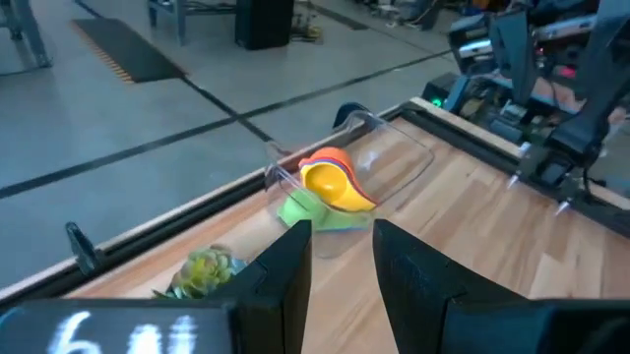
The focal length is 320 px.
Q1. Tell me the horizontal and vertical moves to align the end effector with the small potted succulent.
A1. 11.6 centimeters to the left and 13.4 centimeters down

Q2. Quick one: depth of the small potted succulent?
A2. 31.5 centimeters

